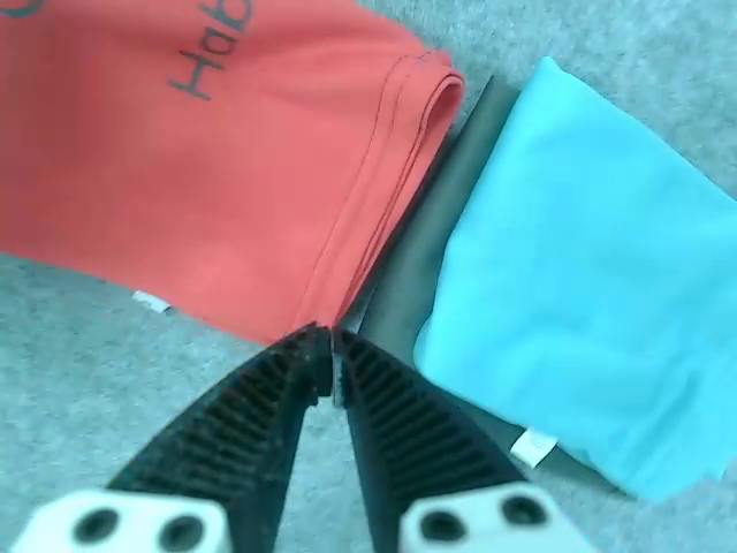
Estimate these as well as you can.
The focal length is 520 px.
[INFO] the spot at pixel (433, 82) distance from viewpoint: 7.8 in
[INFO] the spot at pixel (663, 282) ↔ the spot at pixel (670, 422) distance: 2.5 in
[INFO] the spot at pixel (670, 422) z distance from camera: 9.3 in
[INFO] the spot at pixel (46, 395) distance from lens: 9.9 in
